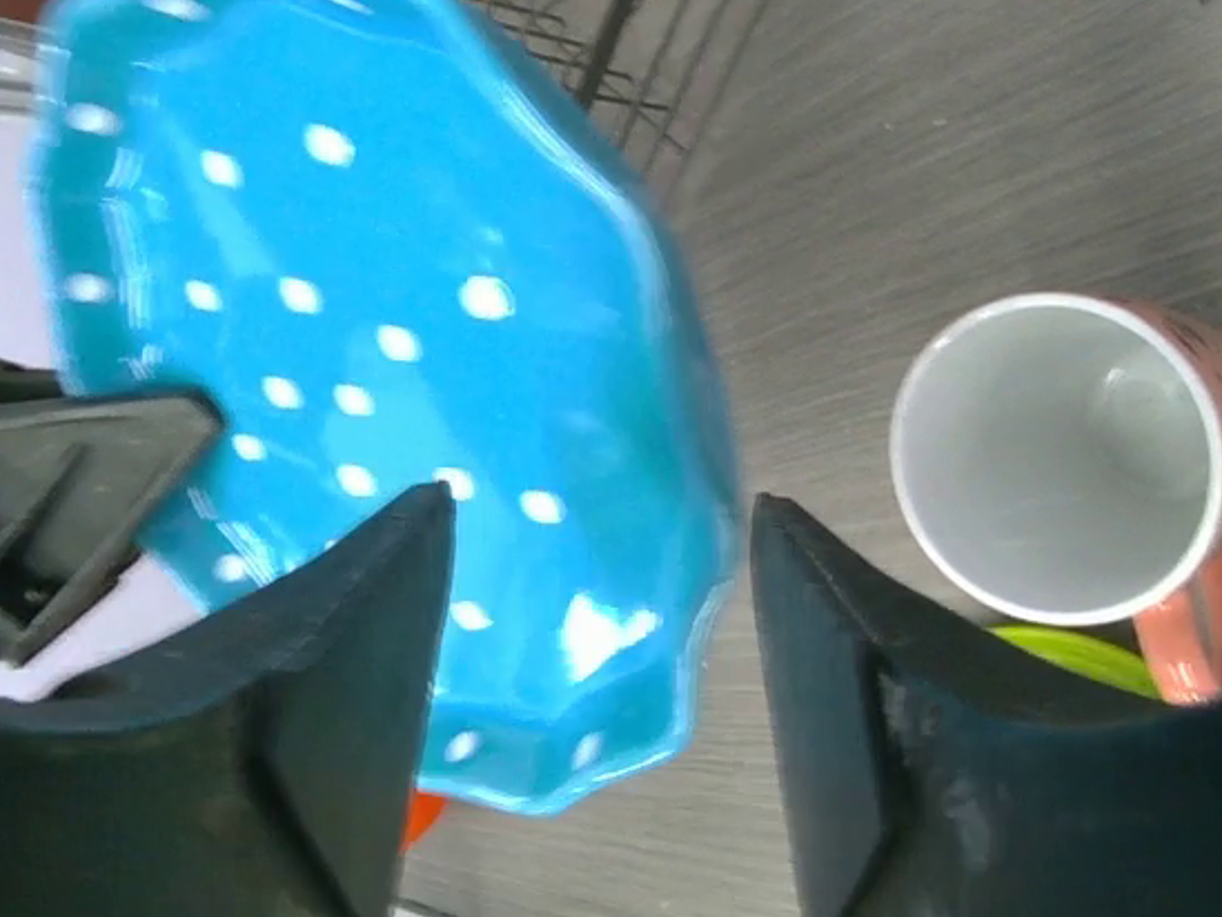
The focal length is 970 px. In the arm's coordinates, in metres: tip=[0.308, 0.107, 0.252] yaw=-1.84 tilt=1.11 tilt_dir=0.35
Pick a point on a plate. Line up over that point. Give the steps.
Plate: pixel (355, 310)
Going straight down, the gripper lands at: (684, 495)
Error right in the picture ≈ -0.080 m
Error up in the picture ≈ 0.032 m
Picture right, in the arm's axes = (cos(yaw), sin(yaw)) = (cos(-1.84), sin(-1.84)) = (-0.266, -0.964)
Picture up, in the arm's axes = (-sin(yaw), cos(yaw)) = (0.964, -0.266)
Move = error right × picture right + error up × picture up = -0.080 × (-0.266, -0.964) + 0.032 × (0.964, -0.266) = (0.052, 0.069) m
New position = tip + move = (0.308, 0.107) + (0.052, 0.069) = (0.360, 0.176) m
Distance to move = √(0.052² + 0.069²) = 0.086 m
Lined up before moving (within 0.02 m)? 0.086 ≥ 0.02, so no
